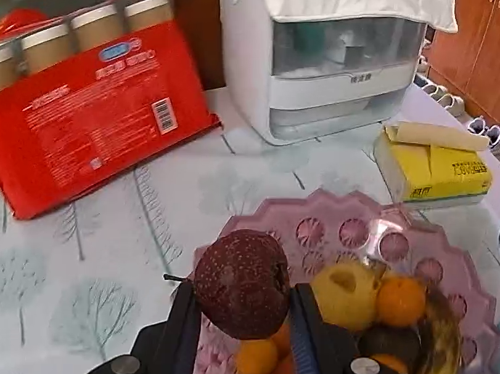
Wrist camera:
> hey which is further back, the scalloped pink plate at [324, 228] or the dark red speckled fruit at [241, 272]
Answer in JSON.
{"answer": "scalloped pink plate"}
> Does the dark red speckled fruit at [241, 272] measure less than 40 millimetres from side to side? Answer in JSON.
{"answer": true}
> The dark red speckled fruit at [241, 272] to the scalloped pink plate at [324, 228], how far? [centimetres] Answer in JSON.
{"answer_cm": 26.9}
